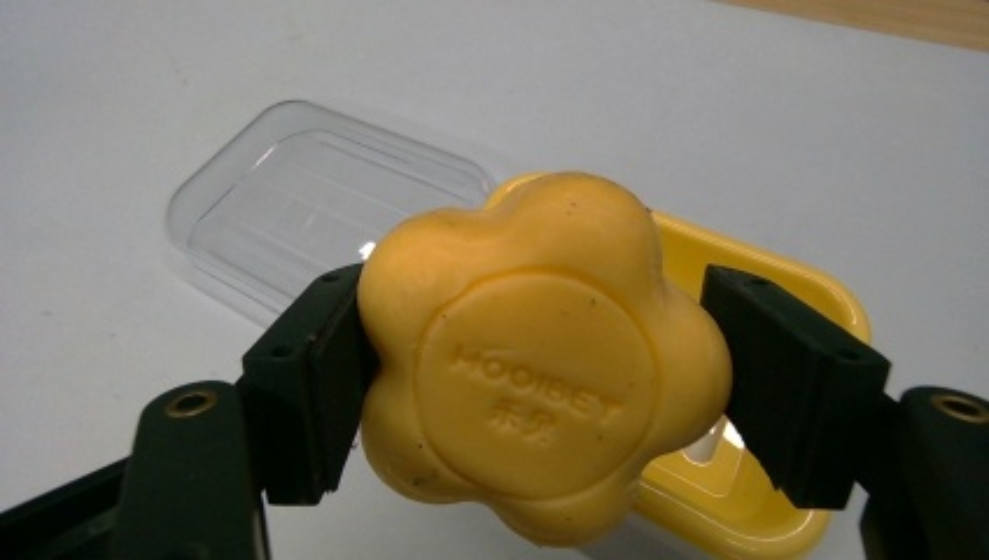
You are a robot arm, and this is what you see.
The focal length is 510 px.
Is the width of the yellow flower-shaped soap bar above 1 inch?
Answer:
yes
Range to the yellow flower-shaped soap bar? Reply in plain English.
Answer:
Somewhere near 2.9 inches.
